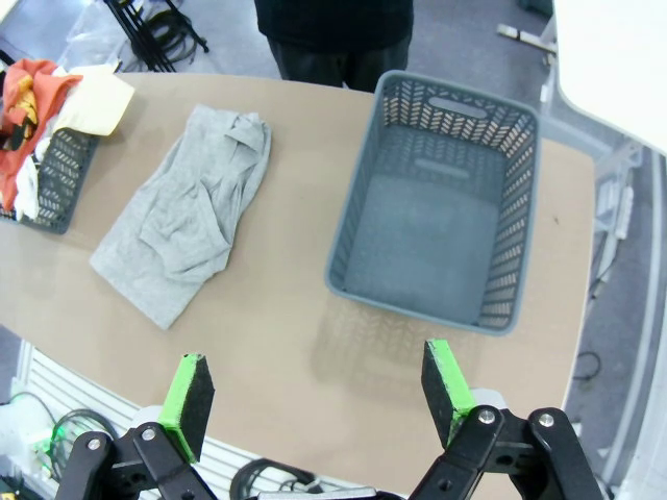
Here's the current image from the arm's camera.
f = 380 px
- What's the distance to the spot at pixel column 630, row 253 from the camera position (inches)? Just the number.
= 54.1
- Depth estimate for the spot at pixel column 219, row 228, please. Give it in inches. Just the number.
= 20.8
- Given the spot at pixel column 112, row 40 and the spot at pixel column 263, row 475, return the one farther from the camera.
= spot at pixel column 112, row 40
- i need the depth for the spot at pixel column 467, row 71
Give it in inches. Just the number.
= 61.2
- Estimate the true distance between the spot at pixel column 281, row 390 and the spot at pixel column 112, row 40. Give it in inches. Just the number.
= 86.3
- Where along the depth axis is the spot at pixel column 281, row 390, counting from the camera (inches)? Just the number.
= 20.3
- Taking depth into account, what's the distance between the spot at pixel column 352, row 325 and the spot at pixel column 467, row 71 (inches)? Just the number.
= 60.7
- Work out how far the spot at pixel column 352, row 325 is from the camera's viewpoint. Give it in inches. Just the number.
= 20.6
